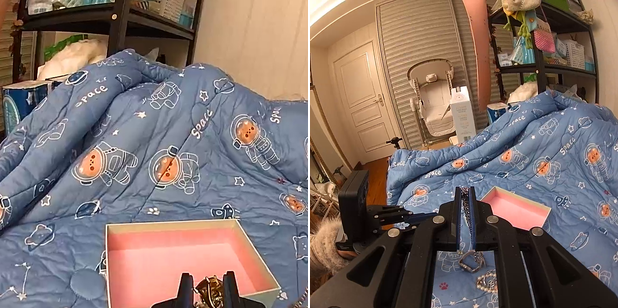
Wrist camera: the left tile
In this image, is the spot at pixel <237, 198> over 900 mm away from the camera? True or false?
False
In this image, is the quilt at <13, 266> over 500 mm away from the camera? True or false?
False
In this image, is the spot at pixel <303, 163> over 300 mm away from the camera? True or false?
True
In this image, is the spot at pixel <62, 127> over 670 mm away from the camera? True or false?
False
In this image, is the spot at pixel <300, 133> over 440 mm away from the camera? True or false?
True
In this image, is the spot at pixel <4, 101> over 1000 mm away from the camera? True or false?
False
